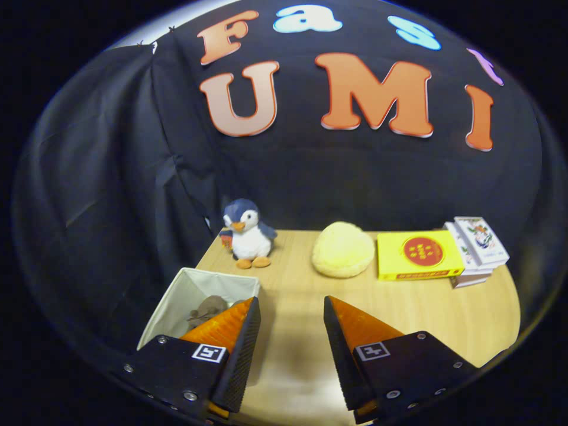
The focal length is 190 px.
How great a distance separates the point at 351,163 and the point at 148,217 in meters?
0.858

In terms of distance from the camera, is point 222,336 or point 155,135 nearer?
point 222,336

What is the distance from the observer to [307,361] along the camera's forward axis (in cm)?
28.8

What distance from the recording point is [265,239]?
56.1cm

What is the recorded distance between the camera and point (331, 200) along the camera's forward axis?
27.57 inches

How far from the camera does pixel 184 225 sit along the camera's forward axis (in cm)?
84.8

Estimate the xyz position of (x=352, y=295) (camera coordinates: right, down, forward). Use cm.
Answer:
(17.0, 23.5, 42.1)

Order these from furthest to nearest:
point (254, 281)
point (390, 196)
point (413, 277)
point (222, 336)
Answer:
1. point (390, 196)
2. point (413, 277)
3. point (254, 281)
4. point (222, 336)

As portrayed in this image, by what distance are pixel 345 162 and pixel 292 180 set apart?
0.212m

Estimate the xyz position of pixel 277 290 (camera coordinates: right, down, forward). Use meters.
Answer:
(-0.020, 0.235, 0.479)

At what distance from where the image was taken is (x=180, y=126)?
68.8 cm

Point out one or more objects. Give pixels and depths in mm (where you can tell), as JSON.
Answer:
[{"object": "flat yellow box", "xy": [419, 255], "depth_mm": 428}, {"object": "brownish-grey shoe", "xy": [209, 309]}, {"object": "pale yellow round cushion", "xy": [343, 249], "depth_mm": 442}, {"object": "plush penguin", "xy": [248, 233], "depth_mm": 535}, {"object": "white fabric storage box", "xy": [186, 290], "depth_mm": 352}, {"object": "table", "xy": [429, 307], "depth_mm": 319}]

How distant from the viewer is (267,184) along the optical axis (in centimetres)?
76.0

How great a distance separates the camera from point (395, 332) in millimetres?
75

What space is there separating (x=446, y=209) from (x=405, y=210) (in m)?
0.176

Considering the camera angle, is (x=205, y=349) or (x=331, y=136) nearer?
(x=205, y=349)

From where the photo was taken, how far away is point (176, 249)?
2.638 feet

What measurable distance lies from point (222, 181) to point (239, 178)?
0.104m
